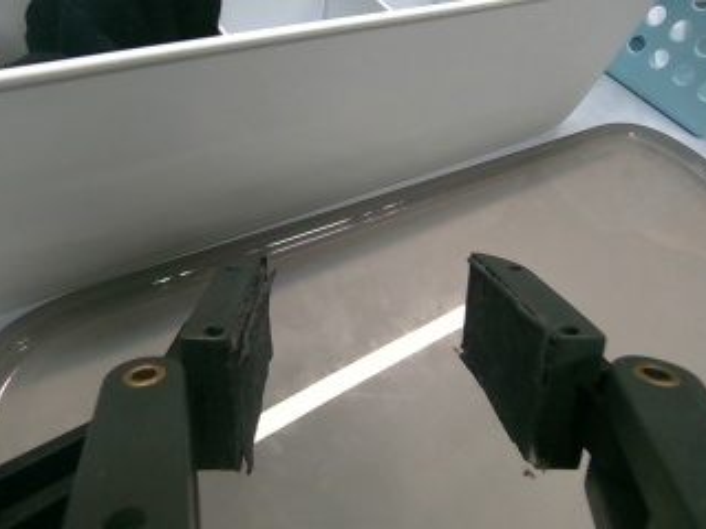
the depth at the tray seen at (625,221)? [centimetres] 21.1 centimetres
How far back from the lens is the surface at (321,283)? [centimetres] 16.0 centimetres
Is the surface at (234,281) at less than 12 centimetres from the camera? yes
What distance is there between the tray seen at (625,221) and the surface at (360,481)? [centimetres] 16.1 centimetres
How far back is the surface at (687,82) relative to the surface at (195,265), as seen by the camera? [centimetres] 10.7 centimetres
